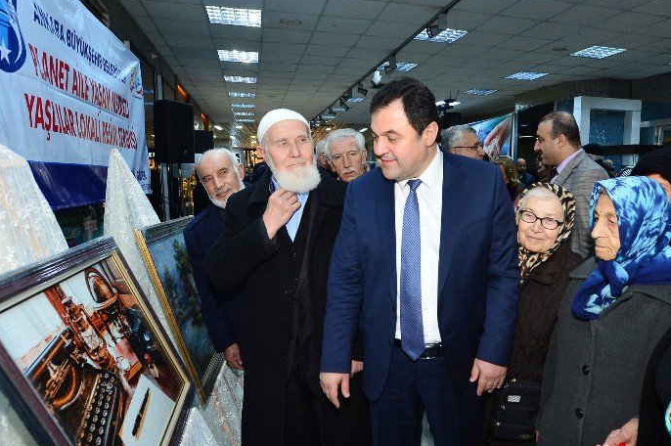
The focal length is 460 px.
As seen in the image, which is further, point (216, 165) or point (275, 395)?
point (216, 165)

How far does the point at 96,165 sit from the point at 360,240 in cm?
159

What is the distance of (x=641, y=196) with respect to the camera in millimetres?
1296

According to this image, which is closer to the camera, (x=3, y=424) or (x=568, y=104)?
(x=3, y=424)

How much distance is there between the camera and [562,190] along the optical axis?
187cm

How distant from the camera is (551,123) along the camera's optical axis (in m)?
3.21

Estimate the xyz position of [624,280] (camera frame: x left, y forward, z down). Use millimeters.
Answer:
(-866, 1265, 171)

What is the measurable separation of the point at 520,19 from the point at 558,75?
166 inches

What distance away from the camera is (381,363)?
5.32 feet

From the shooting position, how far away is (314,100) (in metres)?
13.7

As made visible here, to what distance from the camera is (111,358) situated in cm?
116

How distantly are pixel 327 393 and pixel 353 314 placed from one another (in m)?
0.30

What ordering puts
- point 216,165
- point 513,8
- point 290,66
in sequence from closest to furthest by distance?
point 216,165, point 513,8, point 290,66

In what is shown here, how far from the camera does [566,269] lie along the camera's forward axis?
5.45 feet

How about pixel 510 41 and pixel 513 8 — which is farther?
pixel 510 41

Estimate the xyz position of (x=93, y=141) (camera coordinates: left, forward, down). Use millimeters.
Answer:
(1195, 2493, -404)

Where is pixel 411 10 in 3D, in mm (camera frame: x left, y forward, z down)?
(-1027, 6089, -2803)

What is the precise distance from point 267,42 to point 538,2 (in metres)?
4.27

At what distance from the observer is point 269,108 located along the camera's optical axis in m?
15.0

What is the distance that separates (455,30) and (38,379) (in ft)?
24.3

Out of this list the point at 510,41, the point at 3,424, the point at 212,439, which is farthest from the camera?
the point at 510,41

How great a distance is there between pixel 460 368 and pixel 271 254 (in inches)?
32.2

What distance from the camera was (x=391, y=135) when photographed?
1583 mm
